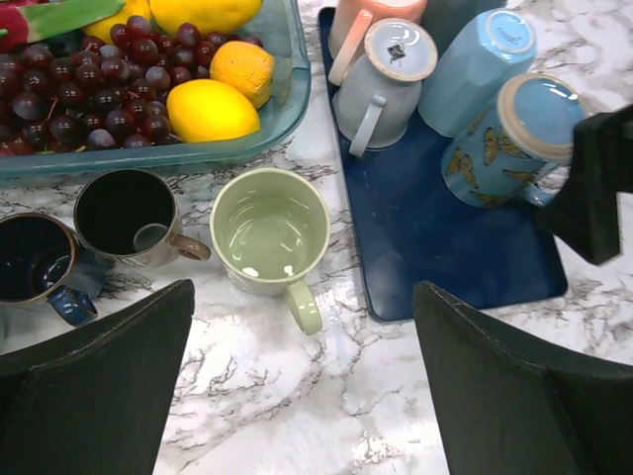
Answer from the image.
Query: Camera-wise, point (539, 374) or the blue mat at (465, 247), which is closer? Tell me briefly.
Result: Looks like point (539, 374).
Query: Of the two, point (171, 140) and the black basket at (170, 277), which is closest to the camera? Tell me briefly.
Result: I can't see the black basket here.
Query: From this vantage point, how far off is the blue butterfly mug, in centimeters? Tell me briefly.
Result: I'd say 30.7 cm.
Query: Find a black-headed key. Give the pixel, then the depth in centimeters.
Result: This photo doesn't show any black-headed key.
